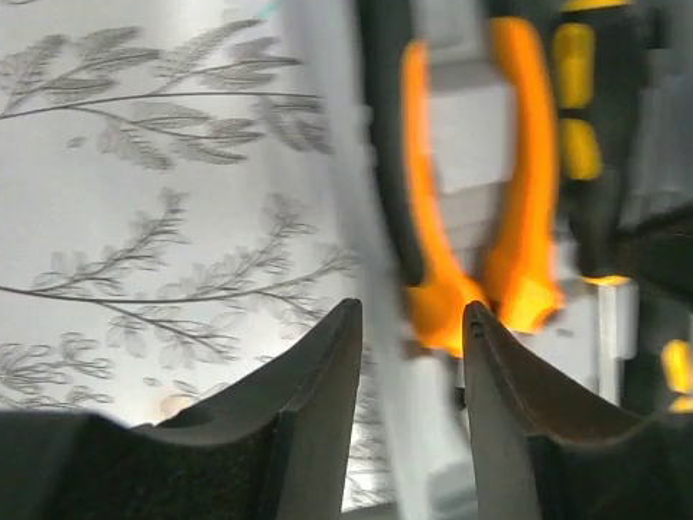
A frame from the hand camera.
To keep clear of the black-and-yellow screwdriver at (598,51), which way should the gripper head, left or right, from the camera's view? Left
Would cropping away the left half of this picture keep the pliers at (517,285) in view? Yes
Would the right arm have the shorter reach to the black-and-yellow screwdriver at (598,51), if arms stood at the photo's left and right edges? Yes
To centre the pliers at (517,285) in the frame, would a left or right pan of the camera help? Right
